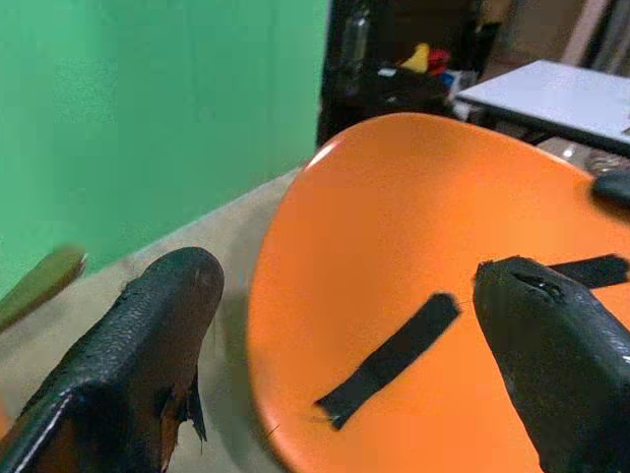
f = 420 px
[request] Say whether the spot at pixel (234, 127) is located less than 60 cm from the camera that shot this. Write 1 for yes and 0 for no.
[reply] 1
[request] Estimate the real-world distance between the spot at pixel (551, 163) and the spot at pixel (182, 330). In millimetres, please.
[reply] Looks like 260 mm.
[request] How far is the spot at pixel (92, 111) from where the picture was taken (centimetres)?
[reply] Around 25.4 cm.
